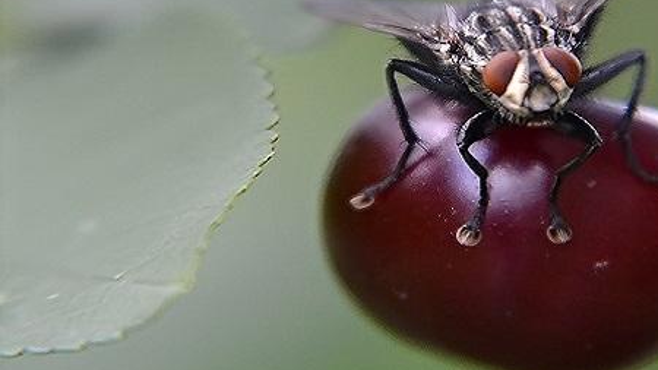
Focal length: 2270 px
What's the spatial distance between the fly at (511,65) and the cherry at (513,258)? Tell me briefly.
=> About 0.9 cm, straight-line.
